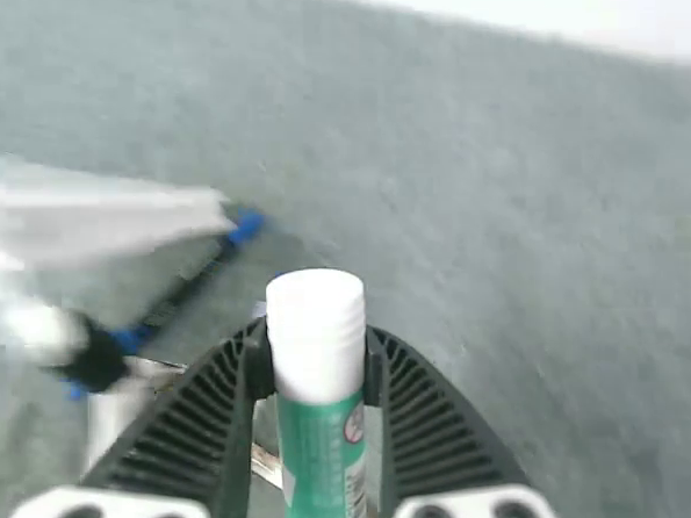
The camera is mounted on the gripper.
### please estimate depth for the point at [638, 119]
About 358 millimetres

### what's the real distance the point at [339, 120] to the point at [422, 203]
About 97 millimetres

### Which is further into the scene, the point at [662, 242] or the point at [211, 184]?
The point at [211, 184]

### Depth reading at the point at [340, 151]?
About 363 millimetres

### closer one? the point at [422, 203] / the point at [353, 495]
The point at [353, 495]

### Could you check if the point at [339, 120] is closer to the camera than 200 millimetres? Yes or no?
No

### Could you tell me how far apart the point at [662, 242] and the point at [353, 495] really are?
About 261 millimetres

